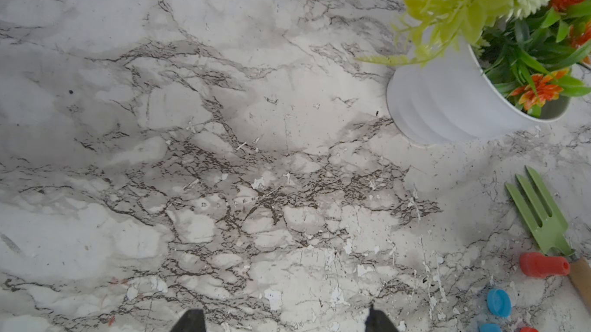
Measured only along the gripper's pointing direction, how far away from the fingertips is the green garden fork at (545,220) (millimeters)? Digits only.
=> 232
How far apart sideways are the gripper tips and the green garden fork at (545,220), and in what direction (millimeters)?
=> right 333
